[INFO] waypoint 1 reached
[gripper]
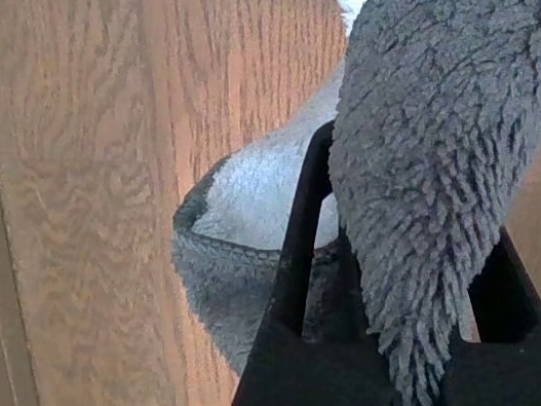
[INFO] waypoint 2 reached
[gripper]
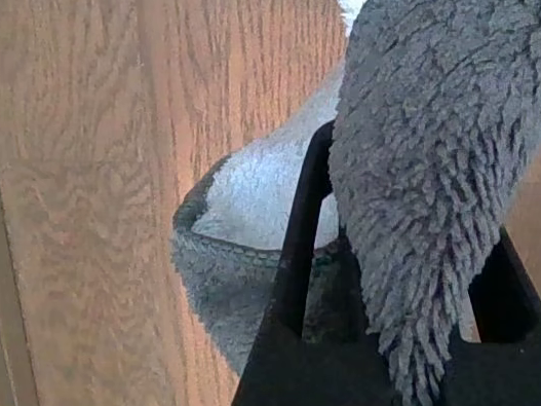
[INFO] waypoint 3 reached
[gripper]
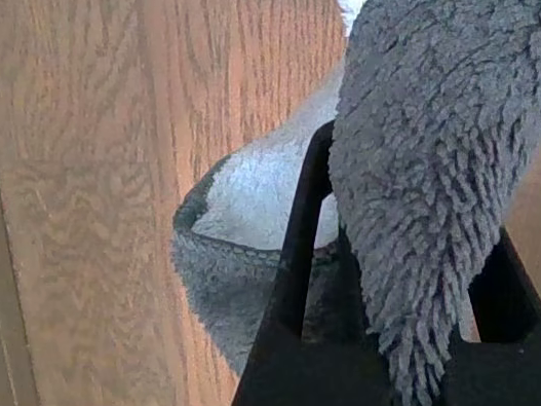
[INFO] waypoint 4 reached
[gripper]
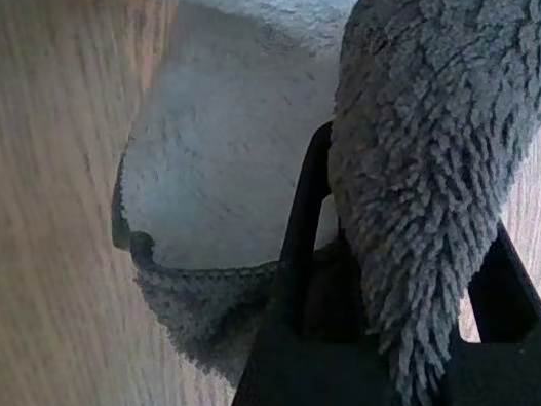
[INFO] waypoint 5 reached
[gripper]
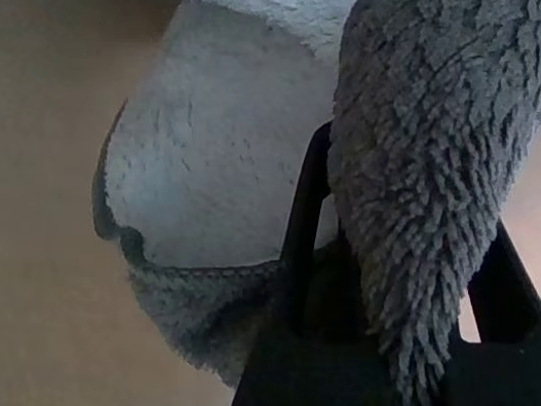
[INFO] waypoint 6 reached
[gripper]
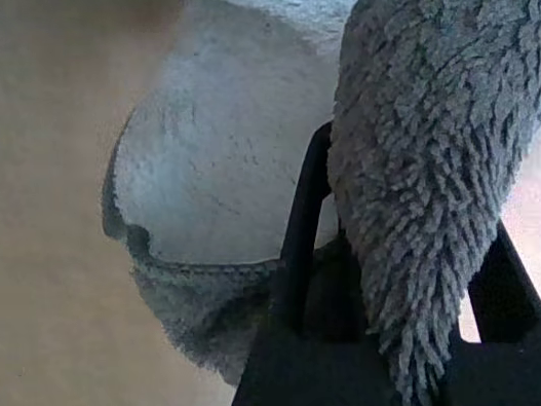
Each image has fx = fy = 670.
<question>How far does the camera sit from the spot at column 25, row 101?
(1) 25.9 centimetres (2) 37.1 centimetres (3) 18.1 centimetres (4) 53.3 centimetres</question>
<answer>1</answer>
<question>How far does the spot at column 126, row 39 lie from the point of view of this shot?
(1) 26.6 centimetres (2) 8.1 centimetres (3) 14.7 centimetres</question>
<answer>1</answer>
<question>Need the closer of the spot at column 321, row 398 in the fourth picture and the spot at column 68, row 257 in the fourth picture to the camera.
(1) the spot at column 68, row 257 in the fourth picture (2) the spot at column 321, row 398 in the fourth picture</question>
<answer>2</answer>
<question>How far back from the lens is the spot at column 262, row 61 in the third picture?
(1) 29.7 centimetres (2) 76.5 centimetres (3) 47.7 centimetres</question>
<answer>3</answer>
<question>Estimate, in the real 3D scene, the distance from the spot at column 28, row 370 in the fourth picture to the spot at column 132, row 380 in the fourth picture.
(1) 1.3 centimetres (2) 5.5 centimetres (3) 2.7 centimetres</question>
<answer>2</answer>
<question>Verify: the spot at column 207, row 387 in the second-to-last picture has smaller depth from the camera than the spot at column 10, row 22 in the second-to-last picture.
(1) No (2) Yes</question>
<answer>1</answer>
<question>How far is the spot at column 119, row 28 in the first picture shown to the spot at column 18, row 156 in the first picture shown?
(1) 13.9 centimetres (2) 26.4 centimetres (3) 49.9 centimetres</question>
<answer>1</answer>
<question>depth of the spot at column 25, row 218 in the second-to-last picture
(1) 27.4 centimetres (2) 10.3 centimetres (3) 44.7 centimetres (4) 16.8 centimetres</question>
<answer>1</answer>
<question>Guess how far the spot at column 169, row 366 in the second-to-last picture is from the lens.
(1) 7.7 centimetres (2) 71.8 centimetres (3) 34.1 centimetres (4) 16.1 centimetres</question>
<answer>3</answer>
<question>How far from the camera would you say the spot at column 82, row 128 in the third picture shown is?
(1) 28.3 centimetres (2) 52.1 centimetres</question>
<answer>2</answer>
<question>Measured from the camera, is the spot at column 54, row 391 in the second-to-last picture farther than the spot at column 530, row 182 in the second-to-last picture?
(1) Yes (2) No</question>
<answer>2</answer>
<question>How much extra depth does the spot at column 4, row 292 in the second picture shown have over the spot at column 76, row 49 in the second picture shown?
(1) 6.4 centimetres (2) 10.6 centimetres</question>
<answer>2</answer>
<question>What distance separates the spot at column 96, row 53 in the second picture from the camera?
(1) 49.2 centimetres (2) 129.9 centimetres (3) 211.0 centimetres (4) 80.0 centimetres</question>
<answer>1</answer>
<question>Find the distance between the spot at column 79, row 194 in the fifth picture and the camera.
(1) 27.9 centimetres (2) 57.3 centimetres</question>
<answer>1</answer>
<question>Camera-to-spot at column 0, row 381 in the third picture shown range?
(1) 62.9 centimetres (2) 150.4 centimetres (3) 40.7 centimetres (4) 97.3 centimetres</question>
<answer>1</answer>
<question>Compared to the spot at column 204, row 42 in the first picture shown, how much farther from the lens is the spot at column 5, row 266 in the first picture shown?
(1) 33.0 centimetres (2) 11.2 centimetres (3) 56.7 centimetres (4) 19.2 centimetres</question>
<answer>2</answer>
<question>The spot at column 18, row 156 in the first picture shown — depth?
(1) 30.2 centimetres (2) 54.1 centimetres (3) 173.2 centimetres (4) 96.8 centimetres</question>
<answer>2</answer>
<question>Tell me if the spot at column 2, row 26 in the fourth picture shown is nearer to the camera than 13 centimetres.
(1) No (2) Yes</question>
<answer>1</answer>
